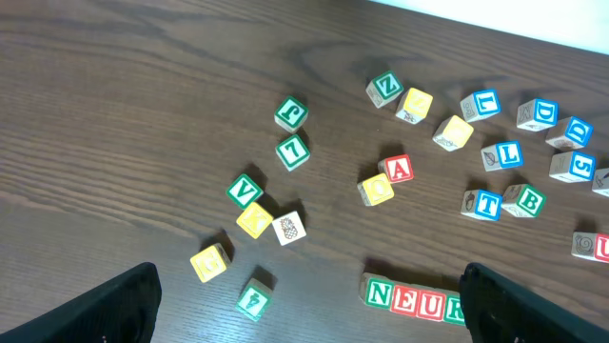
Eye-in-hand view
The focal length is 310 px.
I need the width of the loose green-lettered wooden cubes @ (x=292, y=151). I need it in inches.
1.3 inches.
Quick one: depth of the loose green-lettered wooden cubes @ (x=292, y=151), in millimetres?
356 millimetres.
